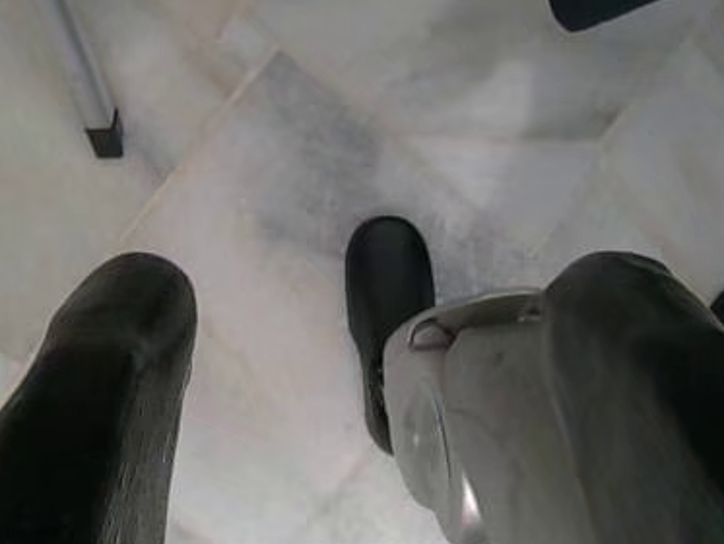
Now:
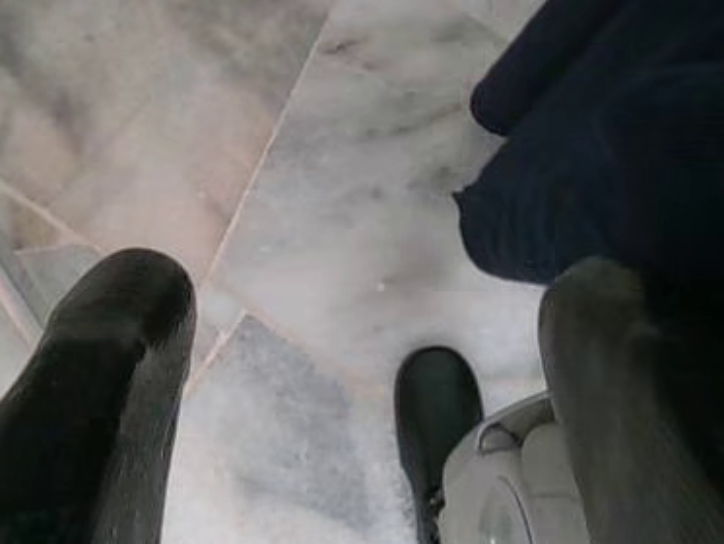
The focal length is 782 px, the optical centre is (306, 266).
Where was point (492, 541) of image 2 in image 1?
moved
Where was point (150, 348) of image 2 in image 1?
on the gripper
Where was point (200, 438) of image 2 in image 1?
[223, 177]
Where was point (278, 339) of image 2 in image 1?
[310, 79]
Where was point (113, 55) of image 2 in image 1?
out of view
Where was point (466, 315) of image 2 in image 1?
[508, 69]
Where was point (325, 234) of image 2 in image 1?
out of view
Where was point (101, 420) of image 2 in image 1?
on the gripper
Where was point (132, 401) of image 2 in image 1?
on the gripper
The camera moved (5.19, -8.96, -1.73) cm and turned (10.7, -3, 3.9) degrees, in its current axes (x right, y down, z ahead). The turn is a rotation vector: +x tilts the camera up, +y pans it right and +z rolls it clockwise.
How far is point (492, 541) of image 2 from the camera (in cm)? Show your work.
Same point in image 1: it moved, so can't triangulate
Estimated depth ~ 30.8 cm
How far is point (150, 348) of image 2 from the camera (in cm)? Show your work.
Same point in image 1: it moves with the camera, so can't triangulate
Estimated depth ~ 7.7 cm
